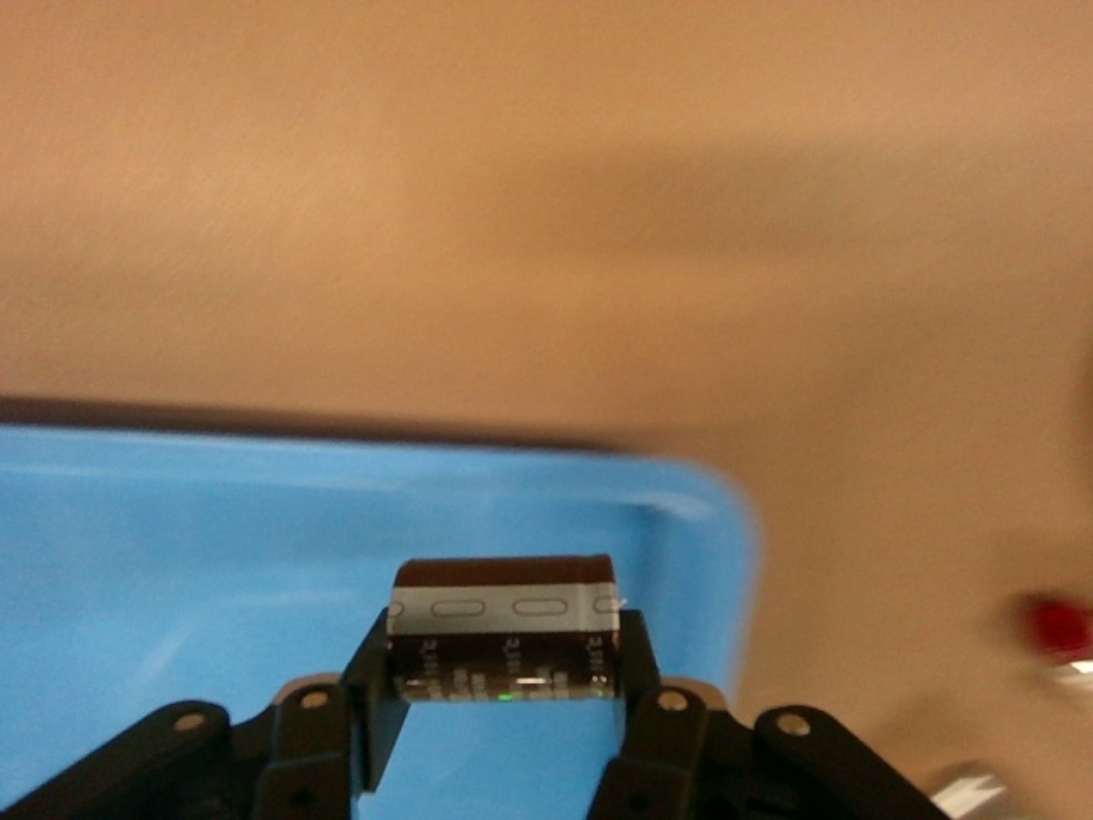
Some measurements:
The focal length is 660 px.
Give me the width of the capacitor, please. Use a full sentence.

The true width of the capacitor is 29 millimeters.

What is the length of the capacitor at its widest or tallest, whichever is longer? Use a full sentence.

The longest side of the capacitor is approximately 46 millimeters.

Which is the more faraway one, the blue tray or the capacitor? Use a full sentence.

Looking at the blue tray and the capacitor, the one further back is the blue tray.

